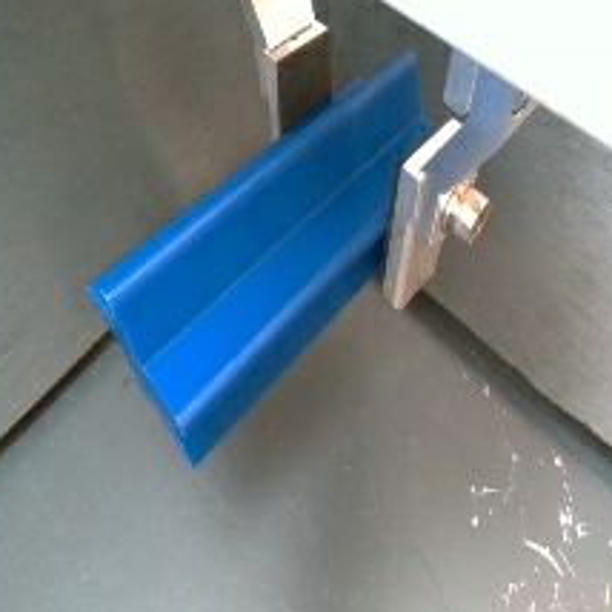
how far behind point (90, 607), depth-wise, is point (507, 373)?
About 3.9 cm.
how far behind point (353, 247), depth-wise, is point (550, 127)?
About 3.7 cm.
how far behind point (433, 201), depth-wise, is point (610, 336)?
About 4.8 cm.
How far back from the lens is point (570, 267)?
About 17.1 cm.
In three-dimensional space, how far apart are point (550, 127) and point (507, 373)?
About 7.8 cm.
